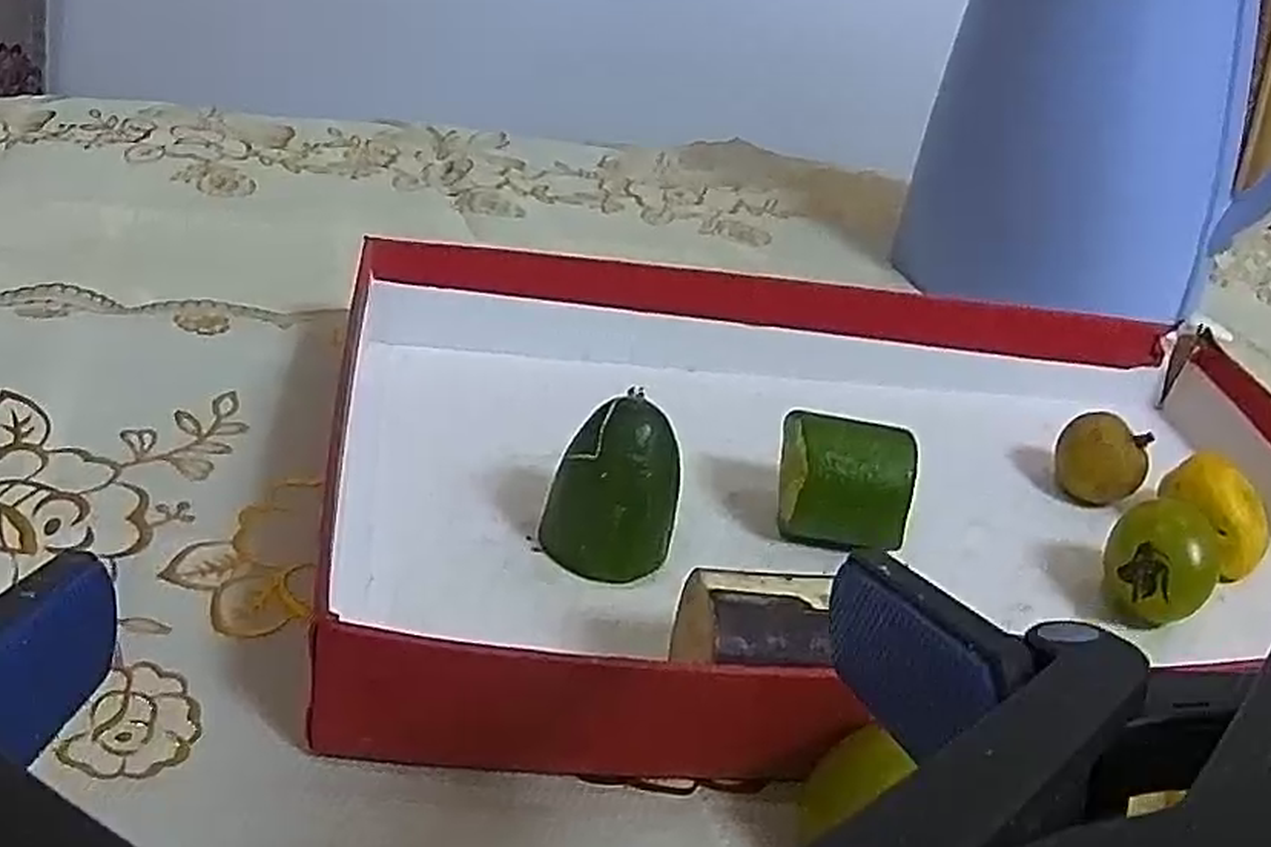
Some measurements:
If I drag the yellow fruit at <1205, 482> straight away from the green fruit at <617, 482>, which way does it move in the image, left or right?
1. left
2. right
Answer: 2.
Assuming x increases rightward, does the green tomato at <1162, 543> have a smaller x-coordinate than the image's centre pixel?
1. no
2. yes
Answer: 1.
Assuming the lens faces south, is the green tomato at <1162, 543> west or east of the green fruit at <617, 482>?
1. east
2. west
Answer: 2.
